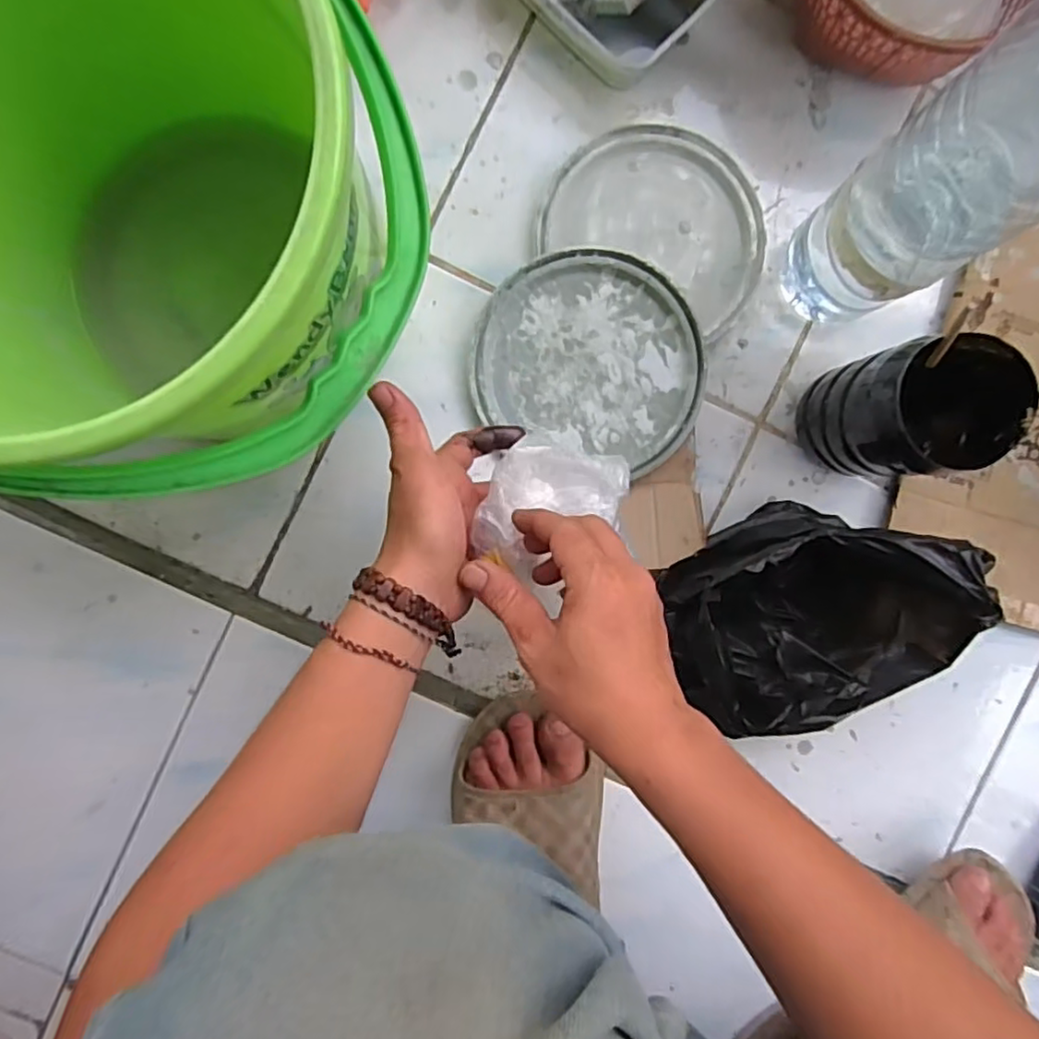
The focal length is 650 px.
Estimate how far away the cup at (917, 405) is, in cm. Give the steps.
Edges: (794, 417), (1038, 397)
Physical size ≈ 16.7 cm
Apparent size = √((1038 - 794)² + (417 - 397)²) = 245 px
Depth = focal length × physical size / apparent size = 650 × 16.7 / 245 = 44.3 cm
